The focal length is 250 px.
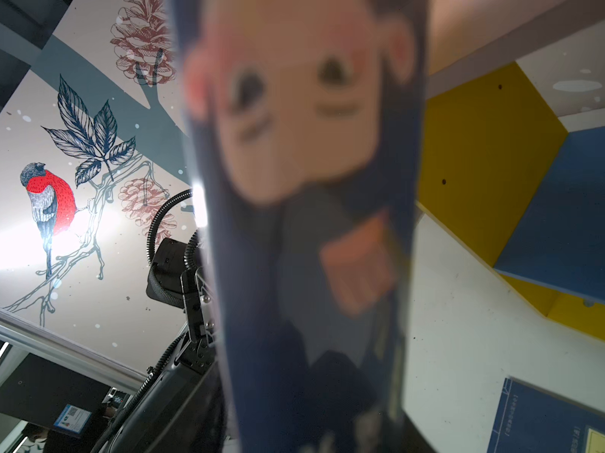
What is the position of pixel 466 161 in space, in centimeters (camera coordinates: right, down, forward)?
(19.2, -7.2, 30.9)

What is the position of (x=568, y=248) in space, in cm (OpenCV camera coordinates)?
(28.5, 2.2, 28.6)

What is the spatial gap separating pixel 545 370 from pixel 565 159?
10.41 inches

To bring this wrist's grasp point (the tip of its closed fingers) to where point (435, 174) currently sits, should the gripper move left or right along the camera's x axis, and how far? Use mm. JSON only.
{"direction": "right", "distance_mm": 156}

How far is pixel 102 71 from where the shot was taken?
1.778 feet

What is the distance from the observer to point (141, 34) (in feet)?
1.80

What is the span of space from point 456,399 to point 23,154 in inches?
37.63

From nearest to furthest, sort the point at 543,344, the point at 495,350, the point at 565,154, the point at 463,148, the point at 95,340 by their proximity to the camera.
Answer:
the point at 463,148
the point at 565,154
the point at 543,344
the point at 495,350
the point at 95,340

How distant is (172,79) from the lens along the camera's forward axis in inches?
22.87

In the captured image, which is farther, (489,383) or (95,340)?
(95,340)

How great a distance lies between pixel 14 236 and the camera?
545 mm

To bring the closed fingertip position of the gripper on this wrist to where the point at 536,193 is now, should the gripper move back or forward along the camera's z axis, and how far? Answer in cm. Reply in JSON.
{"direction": "forward", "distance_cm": 25.0}

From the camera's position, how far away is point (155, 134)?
23.23 inches

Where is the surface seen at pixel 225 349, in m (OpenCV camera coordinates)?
(-0.030, 0.045, 0.099)

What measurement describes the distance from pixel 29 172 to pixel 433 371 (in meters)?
0.92

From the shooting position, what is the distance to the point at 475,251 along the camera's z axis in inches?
12.99

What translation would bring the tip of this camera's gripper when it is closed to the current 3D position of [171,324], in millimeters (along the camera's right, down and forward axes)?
(-342, 195, 569)

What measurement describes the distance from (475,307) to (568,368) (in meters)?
0.14

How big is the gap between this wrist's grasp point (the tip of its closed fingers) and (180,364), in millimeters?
280

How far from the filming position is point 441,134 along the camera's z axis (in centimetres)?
29.4

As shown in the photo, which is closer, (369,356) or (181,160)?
(369,356)

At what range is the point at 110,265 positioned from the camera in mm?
607

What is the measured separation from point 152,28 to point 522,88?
0.70 metres

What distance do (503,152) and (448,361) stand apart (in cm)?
34.1

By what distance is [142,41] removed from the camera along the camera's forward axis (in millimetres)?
553

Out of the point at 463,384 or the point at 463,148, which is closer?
the point at 463,148

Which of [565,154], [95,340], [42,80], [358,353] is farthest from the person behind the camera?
[95,340]
